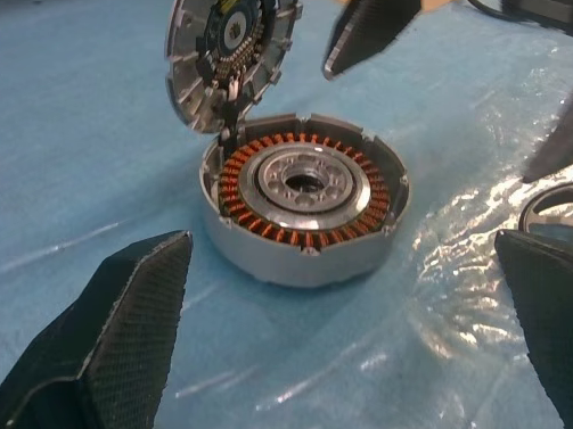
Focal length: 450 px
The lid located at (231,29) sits 19 cm from the camera.
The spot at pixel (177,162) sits 25 cm from the camera.
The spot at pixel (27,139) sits 25 cm from the camera.
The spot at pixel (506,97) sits 34 cm from the camera.
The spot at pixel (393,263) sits 21 cm from the camera.
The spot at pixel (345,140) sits 23 cm from the camera.
